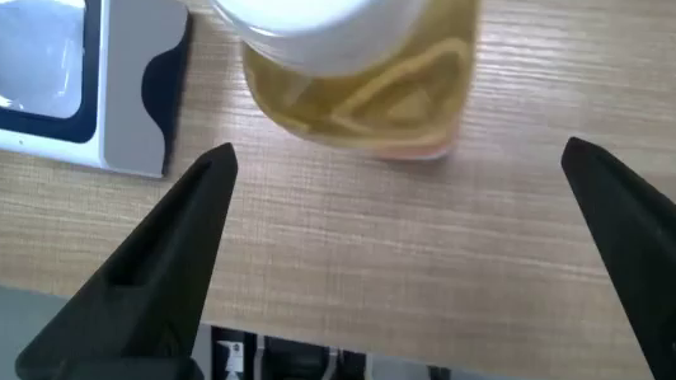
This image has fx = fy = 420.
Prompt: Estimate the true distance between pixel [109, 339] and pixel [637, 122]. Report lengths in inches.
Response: 9.4 inches.

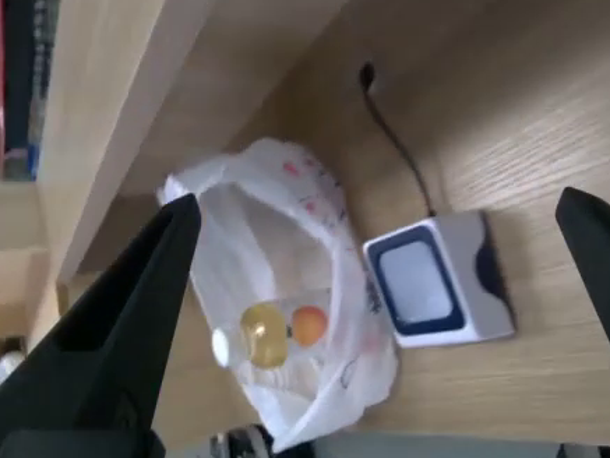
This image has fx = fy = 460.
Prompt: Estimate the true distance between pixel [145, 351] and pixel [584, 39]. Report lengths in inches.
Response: 13.9 inches.

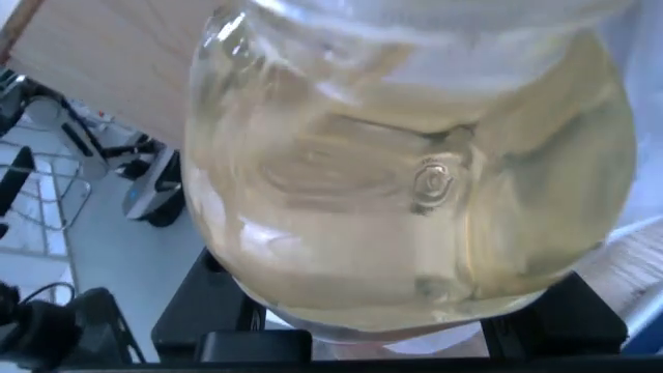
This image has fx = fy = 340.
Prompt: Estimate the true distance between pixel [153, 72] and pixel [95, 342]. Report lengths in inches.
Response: 15.7 inches.

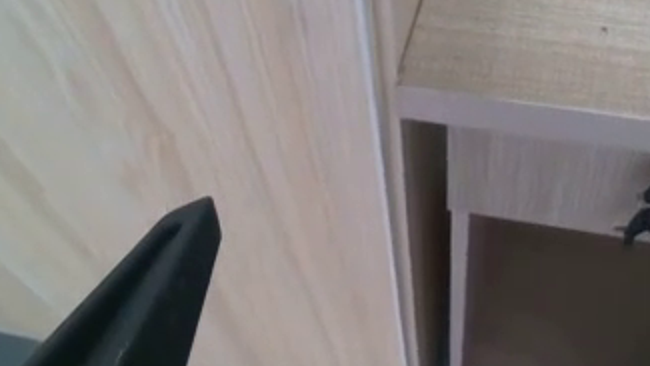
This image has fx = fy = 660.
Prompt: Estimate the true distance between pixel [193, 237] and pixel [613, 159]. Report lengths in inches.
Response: 12.3 inches.

